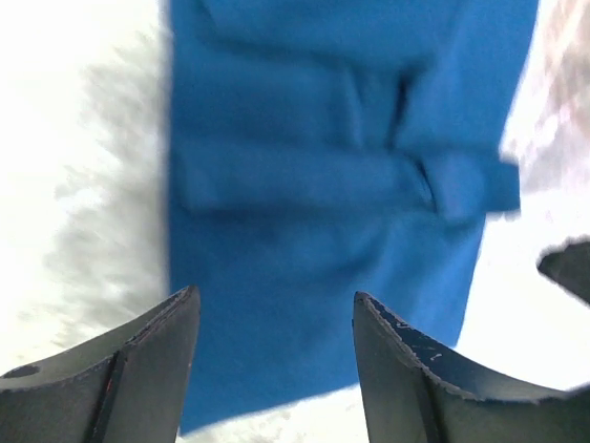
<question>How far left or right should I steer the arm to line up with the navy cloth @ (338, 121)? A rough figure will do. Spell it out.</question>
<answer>twenty-eight millimetres right</answer>
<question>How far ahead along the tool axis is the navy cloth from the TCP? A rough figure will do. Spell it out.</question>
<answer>ninety-nine millimetres</answer>
